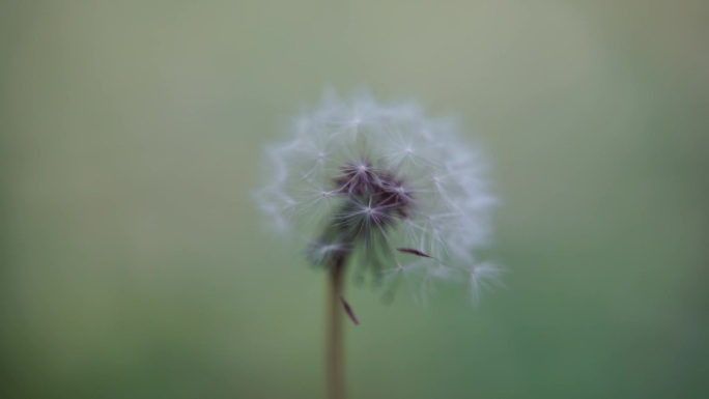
For the white fuzzy sphere, is its width over 0.9 inches? True or false?
True
